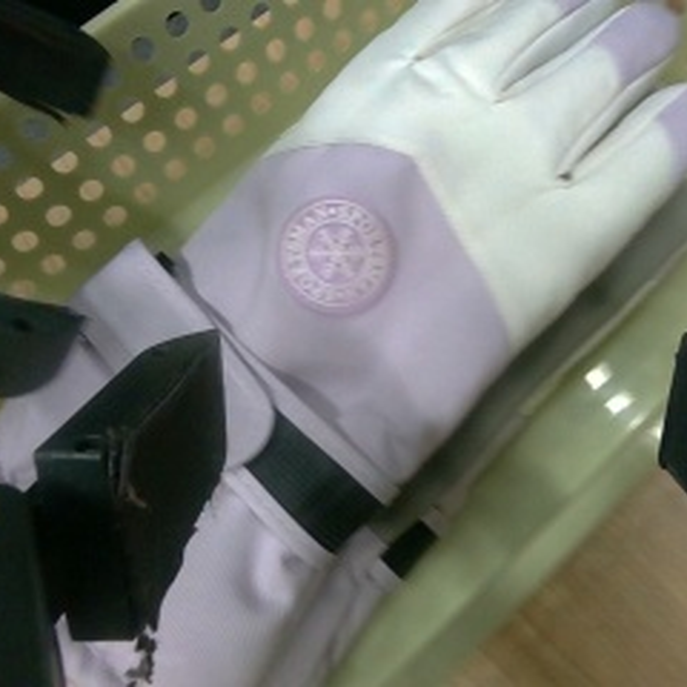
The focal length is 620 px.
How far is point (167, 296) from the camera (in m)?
0.160
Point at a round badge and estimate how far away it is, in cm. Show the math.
Location: (336, 253)
Opposite edges: (337, 201), (337, 313)
Size in pixels = 313 - 201 = 112 px
Physical size ≈ 3.0 cm
Depth = focal length * physical size / size in pixels = 620 * 3.0 / 112 = 16.6 cm
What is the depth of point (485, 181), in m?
0.163
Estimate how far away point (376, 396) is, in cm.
15.0
